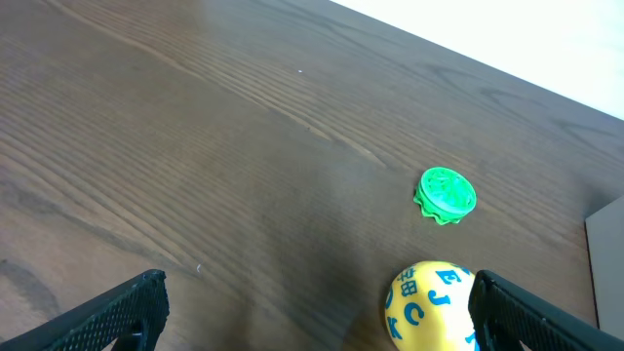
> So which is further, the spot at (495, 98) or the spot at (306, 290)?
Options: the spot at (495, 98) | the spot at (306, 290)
the spot at (495, 98)
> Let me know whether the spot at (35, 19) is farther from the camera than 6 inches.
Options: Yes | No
Yes
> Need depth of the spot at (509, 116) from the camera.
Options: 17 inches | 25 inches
17 inches
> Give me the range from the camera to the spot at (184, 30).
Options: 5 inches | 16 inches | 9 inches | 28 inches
16 inches
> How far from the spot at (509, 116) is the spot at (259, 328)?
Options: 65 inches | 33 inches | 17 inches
17 inches
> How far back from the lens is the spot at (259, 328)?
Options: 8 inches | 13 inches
8 inches
